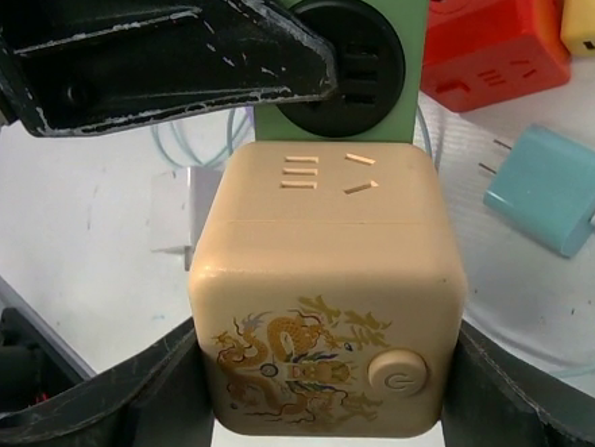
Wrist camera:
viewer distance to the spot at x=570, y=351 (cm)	22.2
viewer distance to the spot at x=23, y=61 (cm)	13.9
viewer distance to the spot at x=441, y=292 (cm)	9.8
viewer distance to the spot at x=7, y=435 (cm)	6.2
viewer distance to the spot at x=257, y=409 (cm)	11.7
